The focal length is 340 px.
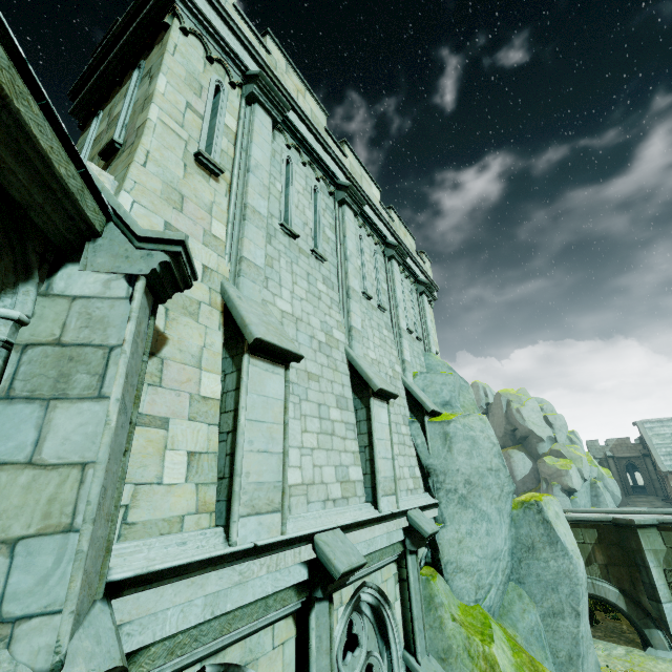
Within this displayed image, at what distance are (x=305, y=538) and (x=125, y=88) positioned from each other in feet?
27.3

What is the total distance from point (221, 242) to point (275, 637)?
213 inches

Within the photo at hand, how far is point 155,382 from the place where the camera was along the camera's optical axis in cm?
368

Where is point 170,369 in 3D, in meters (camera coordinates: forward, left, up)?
(3.88, 1.91, -0.38)

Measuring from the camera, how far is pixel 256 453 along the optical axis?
4.07 meters

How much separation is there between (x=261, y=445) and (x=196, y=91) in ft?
19.8

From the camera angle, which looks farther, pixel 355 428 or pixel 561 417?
pixel 561 417

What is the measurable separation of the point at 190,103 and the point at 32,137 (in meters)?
4.42

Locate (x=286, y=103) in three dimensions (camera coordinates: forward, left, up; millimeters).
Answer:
(7207, 1070, 4989)

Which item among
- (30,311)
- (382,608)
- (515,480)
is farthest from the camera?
(515,480)

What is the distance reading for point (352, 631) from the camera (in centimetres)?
575

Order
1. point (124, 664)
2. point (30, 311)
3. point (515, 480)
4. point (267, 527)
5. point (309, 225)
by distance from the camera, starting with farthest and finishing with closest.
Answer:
point (515, 480) → point (309, 225) → point (267, 527) → point (30, 311) → point (124, 664)

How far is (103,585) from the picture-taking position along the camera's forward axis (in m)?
2.45

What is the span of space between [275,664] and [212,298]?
15.1 ft

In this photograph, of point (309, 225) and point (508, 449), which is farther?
point (508, 449)

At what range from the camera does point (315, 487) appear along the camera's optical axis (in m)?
5.28

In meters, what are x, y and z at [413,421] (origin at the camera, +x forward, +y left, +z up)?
(9.45, -2.17, -2.41)

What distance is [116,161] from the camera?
507 centimetres

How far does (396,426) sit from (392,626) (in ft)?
12.9

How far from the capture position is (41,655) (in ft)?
6.35

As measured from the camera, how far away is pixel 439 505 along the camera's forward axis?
852cm

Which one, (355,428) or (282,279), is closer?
(282,279)

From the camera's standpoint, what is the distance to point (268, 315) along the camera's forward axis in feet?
17.2
